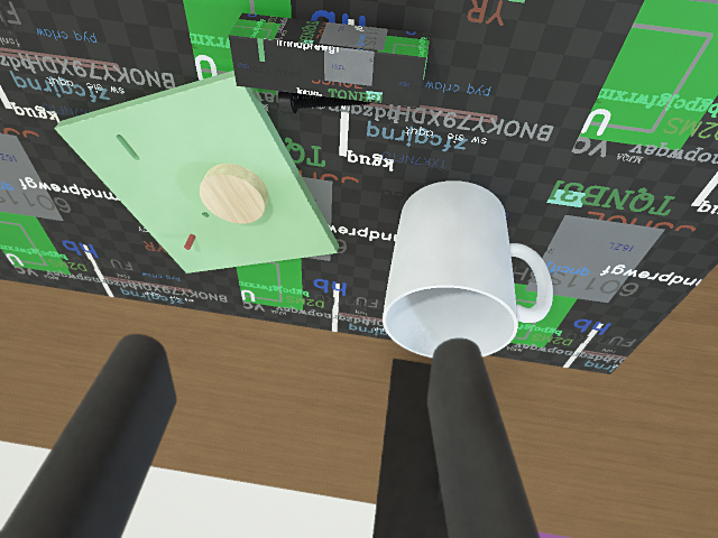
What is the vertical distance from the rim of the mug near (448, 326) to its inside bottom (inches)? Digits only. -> 3.6
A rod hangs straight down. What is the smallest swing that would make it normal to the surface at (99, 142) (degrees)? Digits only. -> 0
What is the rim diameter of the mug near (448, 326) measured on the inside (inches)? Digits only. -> 3.2
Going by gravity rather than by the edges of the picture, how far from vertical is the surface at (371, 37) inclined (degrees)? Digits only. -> 0
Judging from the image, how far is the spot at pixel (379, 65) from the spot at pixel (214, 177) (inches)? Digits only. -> 5.9
